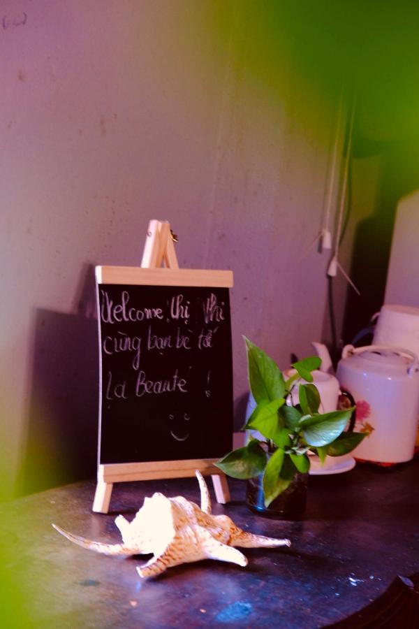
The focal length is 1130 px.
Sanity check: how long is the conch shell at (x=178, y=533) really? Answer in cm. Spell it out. twenty-one centimetres
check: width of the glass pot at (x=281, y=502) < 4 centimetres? no
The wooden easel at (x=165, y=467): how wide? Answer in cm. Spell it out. twelve centimetres
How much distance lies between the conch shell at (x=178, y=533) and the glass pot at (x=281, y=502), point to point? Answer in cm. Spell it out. eighteen centimetres
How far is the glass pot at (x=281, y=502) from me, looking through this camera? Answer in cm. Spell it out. one hundred nineteen centimetres
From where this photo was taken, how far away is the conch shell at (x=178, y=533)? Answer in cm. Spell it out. one hundred five centimetres
